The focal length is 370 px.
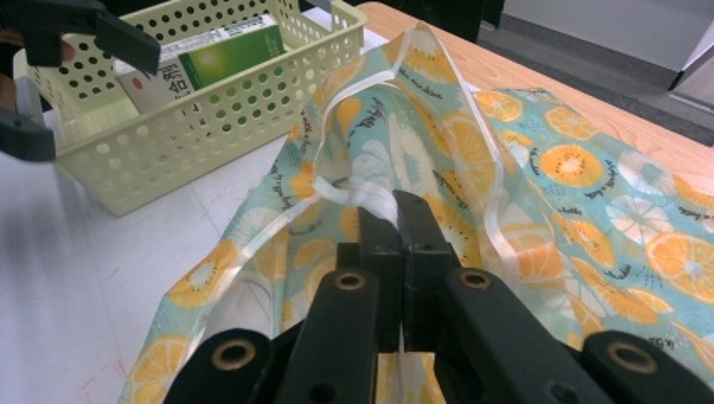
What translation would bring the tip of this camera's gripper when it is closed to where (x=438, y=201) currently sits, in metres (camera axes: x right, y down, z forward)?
(0.029, -0.007, 0.056)

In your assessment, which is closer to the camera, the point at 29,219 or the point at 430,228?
the point at 430,228

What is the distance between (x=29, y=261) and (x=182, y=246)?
12.6 cm

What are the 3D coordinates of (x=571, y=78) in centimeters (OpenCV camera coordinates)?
(86.7, -49.6, 146.2)

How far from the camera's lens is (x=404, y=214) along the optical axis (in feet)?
0.311

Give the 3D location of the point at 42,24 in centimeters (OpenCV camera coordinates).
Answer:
(-17.5, -9.9, 20.4)

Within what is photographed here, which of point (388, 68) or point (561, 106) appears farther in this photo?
point (561, 106)

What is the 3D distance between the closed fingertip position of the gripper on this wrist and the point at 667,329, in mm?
212

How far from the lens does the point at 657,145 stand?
0.345 meters

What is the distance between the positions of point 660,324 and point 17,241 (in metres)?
0.477

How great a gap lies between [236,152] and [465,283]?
1.015 feet

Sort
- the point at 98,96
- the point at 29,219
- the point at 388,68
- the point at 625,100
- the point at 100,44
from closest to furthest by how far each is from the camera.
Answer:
the point at 388,68, the point at 100,44, the point at 29,219, the point at 98,96, the point at 625,100

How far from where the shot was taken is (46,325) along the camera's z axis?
256mm

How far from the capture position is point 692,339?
0.691 ft

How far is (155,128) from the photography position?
0.915 ft

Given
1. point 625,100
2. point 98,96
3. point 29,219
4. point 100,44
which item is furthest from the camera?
point 625,100

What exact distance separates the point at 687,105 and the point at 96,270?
1766 mm

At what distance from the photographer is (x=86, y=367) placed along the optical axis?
23.5 cm

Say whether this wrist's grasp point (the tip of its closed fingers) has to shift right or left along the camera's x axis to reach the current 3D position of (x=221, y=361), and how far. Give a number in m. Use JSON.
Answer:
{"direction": "left", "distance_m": 0.029}

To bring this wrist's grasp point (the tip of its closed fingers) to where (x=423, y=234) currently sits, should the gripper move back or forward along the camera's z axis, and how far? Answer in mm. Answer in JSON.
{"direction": "back", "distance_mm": 28}

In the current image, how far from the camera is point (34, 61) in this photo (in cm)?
21.4

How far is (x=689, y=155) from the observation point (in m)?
0.333

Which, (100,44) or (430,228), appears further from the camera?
(100,44)

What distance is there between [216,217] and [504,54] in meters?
1.655

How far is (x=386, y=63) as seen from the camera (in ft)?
0.558

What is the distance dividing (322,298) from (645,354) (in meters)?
0.052

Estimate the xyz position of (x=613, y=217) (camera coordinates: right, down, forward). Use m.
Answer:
(0.191, 0.012, 0.269)
